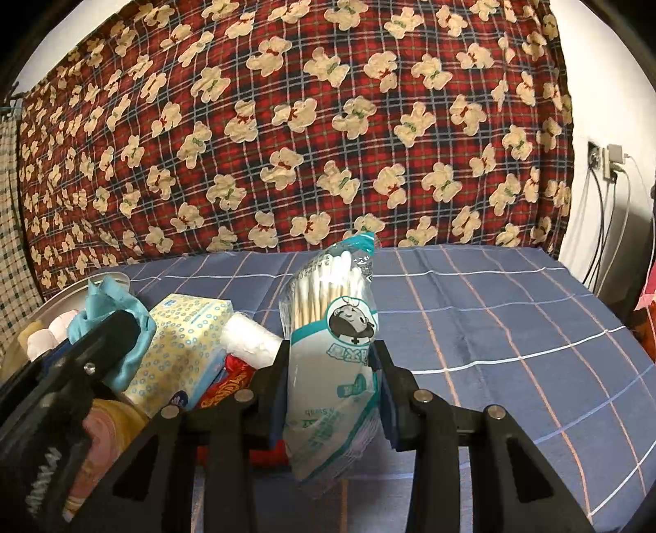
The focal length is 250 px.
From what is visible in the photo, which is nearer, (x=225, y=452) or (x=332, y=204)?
(x=225, y=452)

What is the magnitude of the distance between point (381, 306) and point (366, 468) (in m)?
0.190

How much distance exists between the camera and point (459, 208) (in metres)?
0.412

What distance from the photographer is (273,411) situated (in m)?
0.073

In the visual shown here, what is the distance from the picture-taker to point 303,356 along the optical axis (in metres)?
0.096

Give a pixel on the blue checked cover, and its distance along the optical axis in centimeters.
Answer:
(512, 328), 23.1 centimeters

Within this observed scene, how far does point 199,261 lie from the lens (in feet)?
1.451

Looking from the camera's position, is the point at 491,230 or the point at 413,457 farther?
the point at 491,230

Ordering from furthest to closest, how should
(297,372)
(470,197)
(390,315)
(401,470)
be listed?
(470,197)
(390,315)
(401,470)
(297,372)

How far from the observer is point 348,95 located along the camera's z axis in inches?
12.63

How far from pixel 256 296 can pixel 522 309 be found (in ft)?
1.172

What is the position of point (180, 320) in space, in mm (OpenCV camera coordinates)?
(-131, 33, 189)

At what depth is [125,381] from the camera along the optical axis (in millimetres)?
78

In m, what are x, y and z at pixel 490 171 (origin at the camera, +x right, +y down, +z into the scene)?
(0.297, -0.208, 0.368)

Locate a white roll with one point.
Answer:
[250, 340]

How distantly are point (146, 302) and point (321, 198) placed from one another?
13.58 inches

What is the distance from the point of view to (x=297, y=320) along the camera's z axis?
112 millimetres

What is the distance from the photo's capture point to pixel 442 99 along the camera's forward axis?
31.6 centimetres

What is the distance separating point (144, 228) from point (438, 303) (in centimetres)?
57.1
